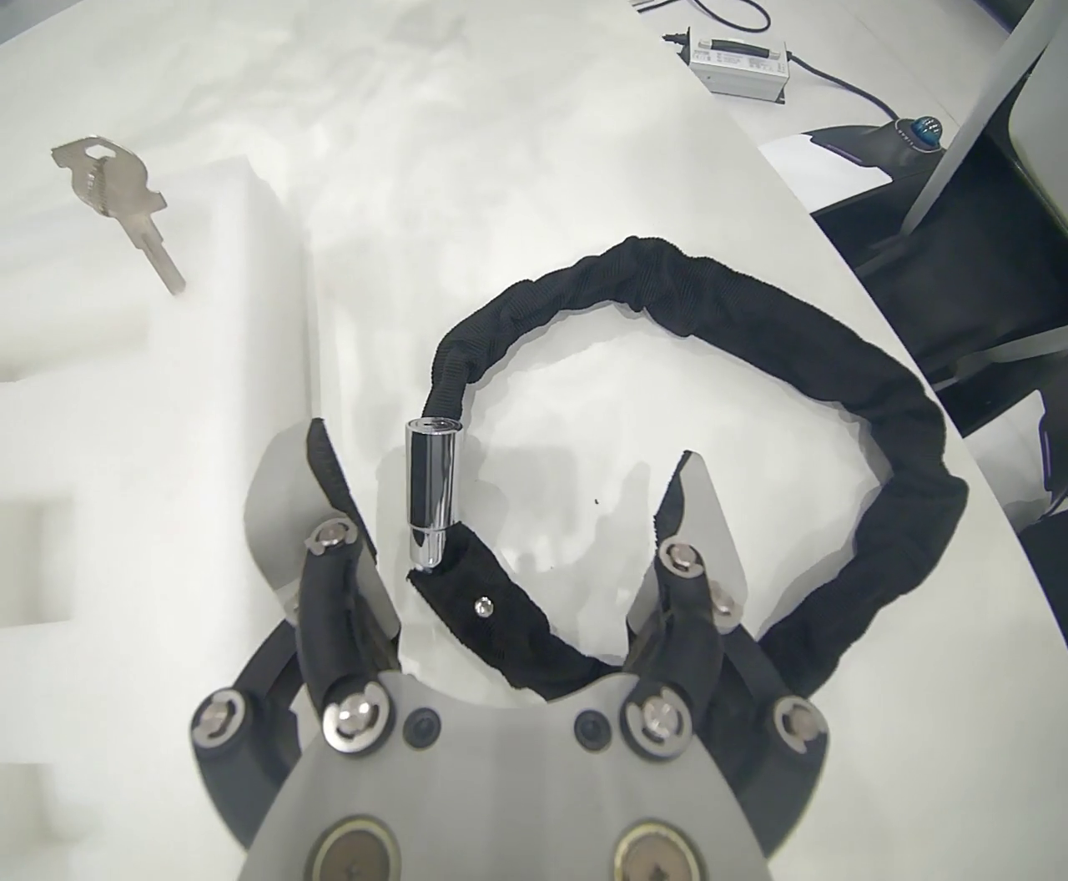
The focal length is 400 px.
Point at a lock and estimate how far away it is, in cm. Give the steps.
Pixel: (433, 492)
Endpoints: (407, 493), (453, 493)
Size in pixels = 453 - 407 = 46 px
Real size ~ 1.5 cm
Depth = focal length * real size / size in pixels = 400 * 1.5 / 46 = 13.0 cm
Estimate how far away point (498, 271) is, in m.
0.19
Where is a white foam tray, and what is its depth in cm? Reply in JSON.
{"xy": [168, 401], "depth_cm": 13.7}
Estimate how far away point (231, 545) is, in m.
0.13
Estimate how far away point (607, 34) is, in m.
0.23
